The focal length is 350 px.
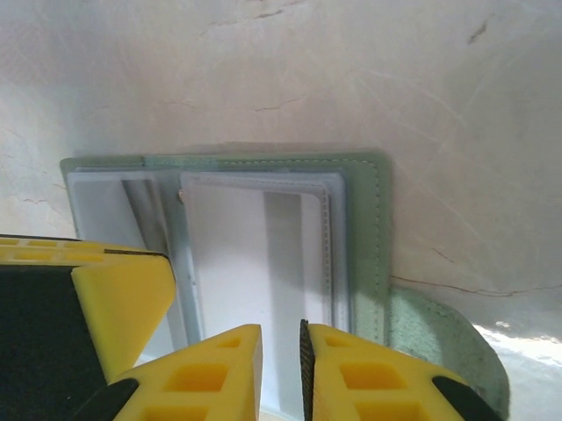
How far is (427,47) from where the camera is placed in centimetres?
8.4

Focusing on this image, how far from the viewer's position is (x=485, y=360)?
0.096 meters

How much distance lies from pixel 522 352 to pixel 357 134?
0.242ft

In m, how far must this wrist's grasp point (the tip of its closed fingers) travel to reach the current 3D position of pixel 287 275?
0.030

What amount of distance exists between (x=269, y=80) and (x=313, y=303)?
0.244 feet

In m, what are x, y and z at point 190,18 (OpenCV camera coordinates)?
(-0.029, -0.066, 0.116)

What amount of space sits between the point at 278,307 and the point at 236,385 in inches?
2.63

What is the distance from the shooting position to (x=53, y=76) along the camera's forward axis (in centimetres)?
16.5

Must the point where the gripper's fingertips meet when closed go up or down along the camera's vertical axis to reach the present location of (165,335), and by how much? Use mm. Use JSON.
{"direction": "down", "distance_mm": 22}

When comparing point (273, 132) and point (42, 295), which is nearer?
point (42, 295)

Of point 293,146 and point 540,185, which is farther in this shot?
point 293,146

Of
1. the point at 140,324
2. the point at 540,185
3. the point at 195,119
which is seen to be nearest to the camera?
the point at 540,185

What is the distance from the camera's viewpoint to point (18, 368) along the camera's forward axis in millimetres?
79

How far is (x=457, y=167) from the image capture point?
0.088 m

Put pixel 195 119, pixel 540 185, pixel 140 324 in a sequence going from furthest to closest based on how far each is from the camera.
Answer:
pixel 195 119, pixel 140 324, pixel 540 185

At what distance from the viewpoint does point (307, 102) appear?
10.3cm

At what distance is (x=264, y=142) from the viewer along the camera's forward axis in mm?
115

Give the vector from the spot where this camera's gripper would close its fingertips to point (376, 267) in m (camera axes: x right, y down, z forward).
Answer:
(0.028, -0.018, 0.011)

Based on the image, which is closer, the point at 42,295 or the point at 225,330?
the point at 42,295

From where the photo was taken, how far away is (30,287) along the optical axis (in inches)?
3.13

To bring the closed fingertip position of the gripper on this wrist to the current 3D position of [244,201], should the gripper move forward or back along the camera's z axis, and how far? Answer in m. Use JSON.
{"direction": "forward", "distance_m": 0.027}

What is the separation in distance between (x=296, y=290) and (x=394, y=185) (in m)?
0.049

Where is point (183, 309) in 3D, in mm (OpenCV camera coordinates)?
(-42, 43, 153)

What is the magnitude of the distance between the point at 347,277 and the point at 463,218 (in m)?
0.037

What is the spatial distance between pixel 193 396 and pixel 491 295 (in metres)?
0.080

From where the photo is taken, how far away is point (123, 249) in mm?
121

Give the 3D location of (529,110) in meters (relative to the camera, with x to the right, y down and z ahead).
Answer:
(0.057, -0.023, 0.077)
